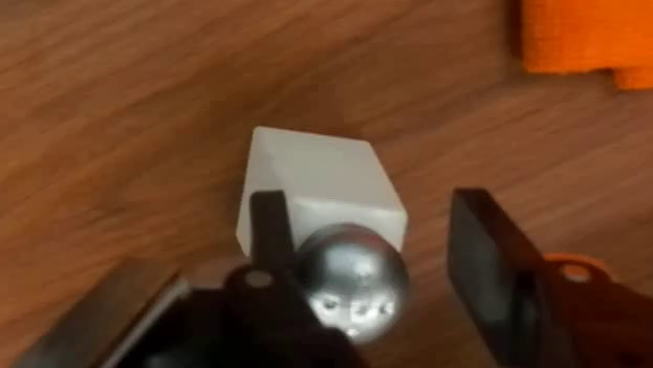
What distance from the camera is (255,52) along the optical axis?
0.220 m

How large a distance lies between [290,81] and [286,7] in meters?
0.021

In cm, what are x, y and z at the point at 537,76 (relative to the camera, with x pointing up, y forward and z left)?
(3.2, 23.5, -6.2)

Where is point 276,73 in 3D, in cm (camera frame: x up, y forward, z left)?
(3.2, 22.3, 1.5)

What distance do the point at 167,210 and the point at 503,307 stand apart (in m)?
0.116

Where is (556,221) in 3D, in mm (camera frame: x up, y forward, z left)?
(-12, 250, -71)

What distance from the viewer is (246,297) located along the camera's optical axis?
0.121 m

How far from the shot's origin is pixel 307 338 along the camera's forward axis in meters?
0.103

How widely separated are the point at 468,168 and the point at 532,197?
0.023 metres

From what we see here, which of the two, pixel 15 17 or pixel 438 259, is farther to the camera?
pixel 438 259

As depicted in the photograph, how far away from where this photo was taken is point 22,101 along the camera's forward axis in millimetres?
213

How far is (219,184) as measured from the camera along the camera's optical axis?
230 millimetres

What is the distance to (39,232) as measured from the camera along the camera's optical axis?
0.739 ft

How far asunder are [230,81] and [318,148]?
0.115 feet

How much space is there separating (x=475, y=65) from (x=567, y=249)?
68 millimetres

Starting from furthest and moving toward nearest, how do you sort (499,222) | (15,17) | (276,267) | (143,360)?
1. (15,17)
2. (499,222)
3. (276,267)
4. (143,360)

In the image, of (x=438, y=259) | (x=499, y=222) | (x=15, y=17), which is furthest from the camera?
(x=438, y=259)

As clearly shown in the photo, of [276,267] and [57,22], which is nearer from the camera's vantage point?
[276,267]

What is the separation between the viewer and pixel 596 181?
24.8 cm

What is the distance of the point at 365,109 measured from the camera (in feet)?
0.754

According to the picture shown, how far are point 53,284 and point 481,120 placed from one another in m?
0.139

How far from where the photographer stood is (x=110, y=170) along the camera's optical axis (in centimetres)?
22.3

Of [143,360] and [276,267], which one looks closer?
[143,360]
